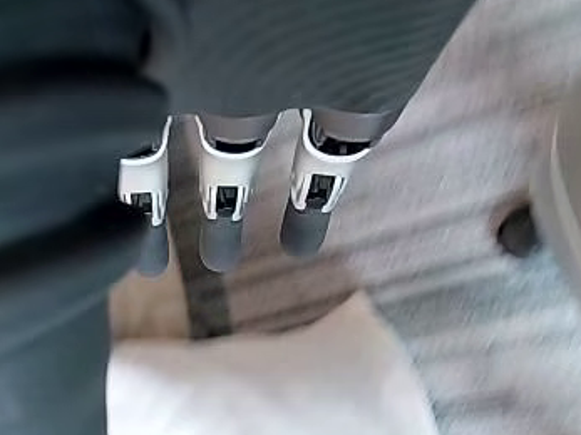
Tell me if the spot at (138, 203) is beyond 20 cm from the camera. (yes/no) No.
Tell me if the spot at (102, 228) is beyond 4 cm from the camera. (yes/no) Yes.
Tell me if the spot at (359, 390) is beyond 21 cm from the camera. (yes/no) Yes.
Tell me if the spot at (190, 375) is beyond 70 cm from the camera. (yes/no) No.
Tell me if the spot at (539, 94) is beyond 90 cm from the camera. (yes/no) No.
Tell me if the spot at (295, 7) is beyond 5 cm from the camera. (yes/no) Yes.
